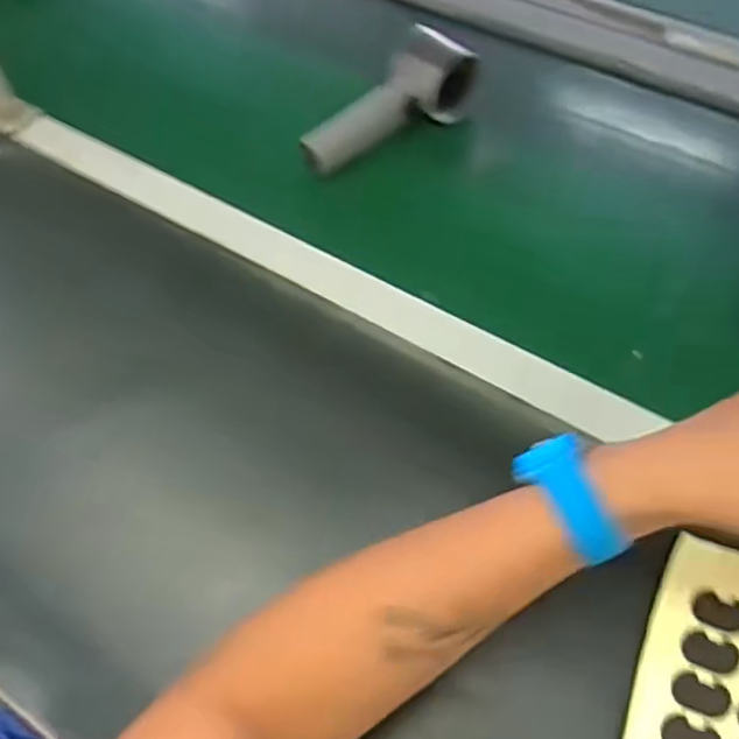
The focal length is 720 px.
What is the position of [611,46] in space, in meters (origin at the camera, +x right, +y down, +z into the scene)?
(0.215, -0.288, 0.642)

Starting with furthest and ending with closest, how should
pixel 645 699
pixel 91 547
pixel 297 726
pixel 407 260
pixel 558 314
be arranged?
1. pixel 407 260
2. pixel 558 314
3. pixel 91 547
4. pixel 645 699
5. pixel 297 726

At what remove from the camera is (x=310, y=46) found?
0.796 metres

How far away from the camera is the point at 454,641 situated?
0.304 metres

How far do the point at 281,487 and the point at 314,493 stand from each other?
26 mm

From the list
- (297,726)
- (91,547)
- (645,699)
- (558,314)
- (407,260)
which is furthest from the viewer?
(407,260)

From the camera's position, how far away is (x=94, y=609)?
0.527 metres

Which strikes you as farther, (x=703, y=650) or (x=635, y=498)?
(x=703, y=650)

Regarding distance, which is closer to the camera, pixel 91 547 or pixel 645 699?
pixel 645 699

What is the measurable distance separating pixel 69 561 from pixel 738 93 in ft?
2.158

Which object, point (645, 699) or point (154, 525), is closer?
point (645, 699)

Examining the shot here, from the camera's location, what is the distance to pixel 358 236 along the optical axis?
27.27 inches

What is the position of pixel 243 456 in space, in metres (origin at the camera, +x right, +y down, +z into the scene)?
(-0.100, 0.069, 0.571)

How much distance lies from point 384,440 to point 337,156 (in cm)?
22.4

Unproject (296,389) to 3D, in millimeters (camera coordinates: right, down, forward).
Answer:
(-58, 16, 570)

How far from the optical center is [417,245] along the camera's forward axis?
659mm

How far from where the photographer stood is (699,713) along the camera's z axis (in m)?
0.363

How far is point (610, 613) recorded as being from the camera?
15.95 inches

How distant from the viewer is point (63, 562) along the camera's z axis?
0.524 m

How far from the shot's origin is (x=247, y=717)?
27.8cm

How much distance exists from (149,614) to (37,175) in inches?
13.77

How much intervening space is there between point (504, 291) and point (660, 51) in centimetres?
25.0

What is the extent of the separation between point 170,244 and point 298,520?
0.237 m
